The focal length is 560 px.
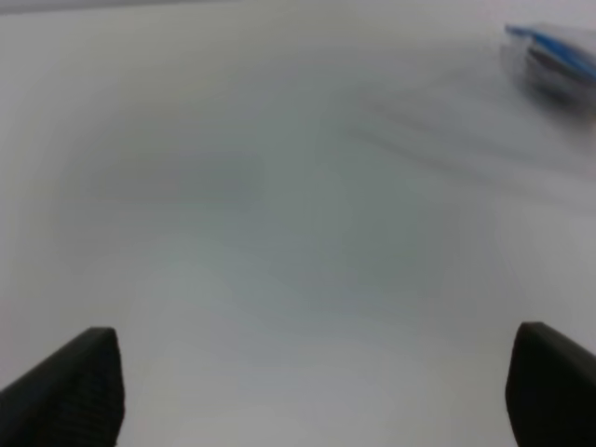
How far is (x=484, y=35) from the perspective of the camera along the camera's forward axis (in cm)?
58.9

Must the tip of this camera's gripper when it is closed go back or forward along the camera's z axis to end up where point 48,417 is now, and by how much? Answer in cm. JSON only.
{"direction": "back", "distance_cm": 3.2}

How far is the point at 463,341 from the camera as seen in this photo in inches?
16.11

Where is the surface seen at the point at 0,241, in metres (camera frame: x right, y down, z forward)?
(-0.244, 0.012, 0.460)

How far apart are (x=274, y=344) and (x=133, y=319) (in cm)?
10.7

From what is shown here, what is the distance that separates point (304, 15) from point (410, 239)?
11.72 inches

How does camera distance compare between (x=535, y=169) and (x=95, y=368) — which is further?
(x=535, y=169)

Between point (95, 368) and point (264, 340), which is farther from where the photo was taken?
point (264, 340)

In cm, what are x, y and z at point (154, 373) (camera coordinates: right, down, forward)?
(-10.5, 10.3, 40.0)

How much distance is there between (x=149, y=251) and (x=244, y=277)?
8.1 centimetres

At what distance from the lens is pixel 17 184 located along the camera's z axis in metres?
0.49

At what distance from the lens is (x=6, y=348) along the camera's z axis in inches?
16.20

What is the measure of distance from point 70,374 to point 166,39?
55.2 centimetres

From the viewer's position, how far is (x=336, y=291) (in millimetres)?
432

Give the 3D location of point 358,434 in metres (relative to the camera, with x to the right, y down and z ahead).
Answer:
(0.037, 0.137, 0.375)

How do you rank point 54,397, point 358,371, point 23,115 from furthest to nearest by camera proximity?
1. point 23,115
2. point 358,371
3. point 54,397

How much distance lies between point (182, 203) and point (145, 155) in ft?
0.21

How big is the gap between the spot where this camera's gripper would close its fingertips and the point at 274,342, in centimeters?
29.3

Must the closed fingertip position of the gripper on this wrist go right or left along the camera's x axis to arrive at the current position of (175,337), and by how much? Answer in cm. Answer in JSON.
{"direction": "left", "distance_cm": 9.7}

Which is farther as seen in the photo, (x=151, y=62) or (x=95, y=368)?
(x=151, y=62)

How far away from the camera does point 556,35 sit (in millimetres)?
568

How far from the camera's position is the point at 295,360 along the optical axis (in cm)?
40.3

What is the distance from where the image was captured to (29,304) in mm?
430

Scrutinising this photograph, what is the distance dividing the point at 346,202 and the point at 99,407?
14.91 inches

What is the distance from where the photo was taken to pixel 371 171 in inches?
19.48

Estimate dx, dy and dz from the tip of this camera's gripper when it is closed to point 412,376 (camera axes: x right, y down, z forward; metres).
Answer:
(0.073, 0.074, 0.272)

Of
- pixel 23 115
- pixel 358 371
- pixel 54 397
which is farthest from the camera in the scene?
pixel 23 115
